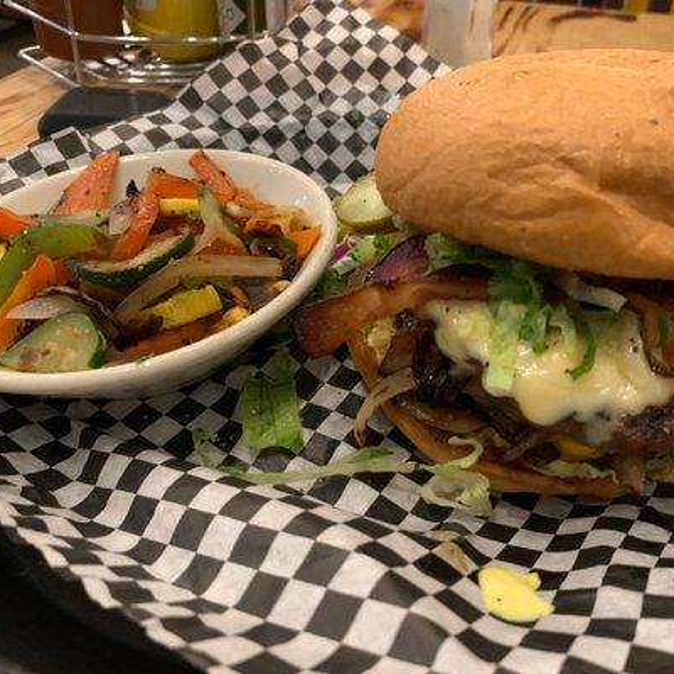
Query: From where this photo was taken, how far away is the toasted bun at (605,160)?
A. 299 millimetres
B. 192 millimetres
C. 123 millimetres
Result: A. 299 millimetres
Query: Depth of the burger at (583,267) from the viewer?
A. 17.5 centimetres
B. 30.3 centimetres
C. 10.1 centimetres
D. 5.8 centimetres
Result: B. 30.3 centimetres
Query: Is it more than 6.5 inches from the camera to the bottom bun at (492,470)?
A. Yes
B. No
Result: A. Yes
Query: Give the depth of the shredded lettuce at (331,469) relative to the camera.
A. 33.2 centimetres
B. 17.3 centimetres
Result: A. 33.2 centimetres
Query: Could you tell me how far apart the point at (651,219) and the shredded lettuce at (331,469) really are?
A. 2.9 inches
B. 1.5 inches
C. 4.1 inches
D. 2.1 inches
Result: C. 4.1 inches
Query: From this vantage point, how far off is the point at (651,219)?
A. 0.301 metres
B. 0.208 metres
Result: A. 0.301 metres
